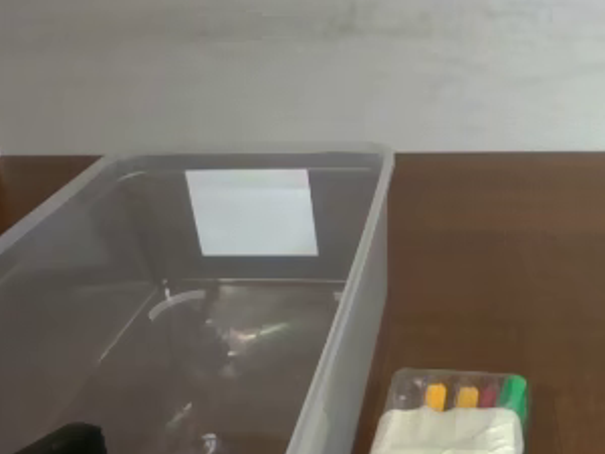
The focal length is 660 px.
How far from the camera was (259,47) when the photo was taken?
0.636m

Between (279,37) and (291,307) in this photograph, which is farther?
(279,37)

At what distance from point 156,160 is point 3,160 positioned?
1.305 ft

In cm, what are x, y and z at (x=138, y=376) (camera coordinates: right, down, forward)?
(-9.3, 8.7, 40.6)

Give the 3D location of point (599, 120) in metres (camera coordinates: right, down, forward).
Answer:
(0.272, -0.099, 0.565)

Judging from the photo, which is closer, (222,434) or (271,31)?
(222,434)

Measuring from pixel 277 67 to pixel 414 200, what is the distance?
198 mm

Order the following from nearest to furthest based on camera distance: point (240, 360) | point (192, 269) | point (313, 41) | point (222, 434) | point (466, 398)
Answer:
point (466, 398) < point (222, 434) < point (240, 360) < point (192, 269) < point (313, 41)

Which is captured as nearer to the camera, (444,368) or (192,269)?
(444,368)

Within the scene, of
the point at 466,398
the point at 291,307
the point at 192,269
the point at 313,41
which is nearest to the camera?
the point at 466,398

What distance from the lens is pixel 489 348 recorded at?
0.369 metres

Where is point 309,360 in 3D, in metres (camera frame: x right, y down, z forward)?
(0.005, 0.078, 0.390)

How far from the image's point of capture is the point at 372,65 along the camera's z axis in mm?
610

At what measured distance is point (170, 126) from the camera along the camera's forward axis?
70.6 centimetres

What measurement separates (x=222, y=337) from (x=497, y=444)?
0.208 m

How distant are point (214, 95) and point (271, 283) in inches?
10.72

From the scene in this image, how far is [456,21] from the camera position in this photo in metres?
0.567

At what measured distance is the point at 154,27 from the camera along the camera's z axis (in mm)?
660

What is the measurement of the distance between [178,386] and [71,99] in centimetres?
43.4

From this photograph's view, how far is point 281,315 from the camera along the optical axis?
0.434 m

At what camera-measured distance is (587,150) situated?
58.1 centimetres

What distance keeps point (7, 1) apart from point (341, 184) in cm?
45.3

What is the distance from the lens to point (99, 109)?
2.373ft
